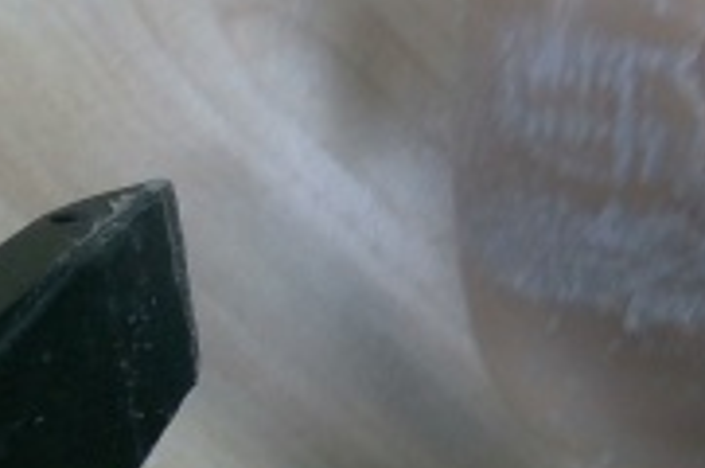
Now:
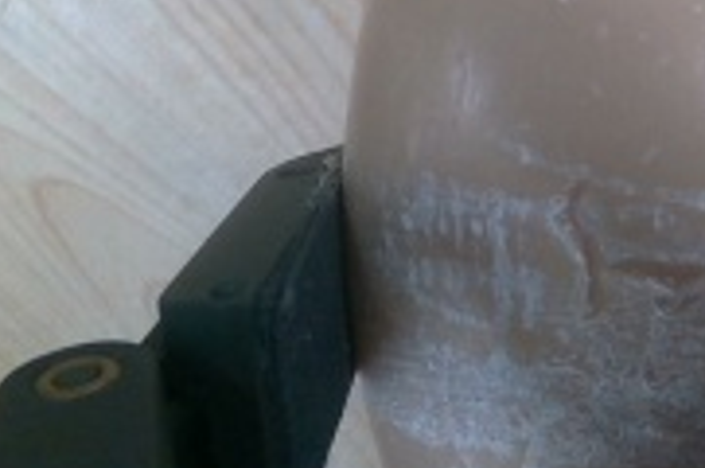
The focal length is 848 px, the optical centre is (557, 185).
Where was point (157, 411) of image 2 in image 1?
on the gripper
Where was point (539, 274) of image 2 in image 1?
moved
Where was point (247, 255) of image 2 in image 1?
on the gripper
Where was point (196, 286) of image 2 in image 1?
on the gripper
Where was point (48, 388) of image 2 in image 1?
on the gripper
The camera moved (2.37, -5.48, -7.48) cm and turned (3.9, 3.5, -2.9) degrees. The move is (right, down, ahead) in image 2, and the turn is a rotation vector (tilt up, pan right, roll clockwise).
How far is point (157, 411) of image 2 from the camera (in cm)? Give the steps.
In image 1: it moves with the camera, so can't triangulate
Depth by eye ~ 6.4 cm
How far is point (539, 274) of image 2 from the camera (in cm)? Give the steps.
In image 1: it moved, so can't triangulate
Depth by eye ~ 7.6 cm
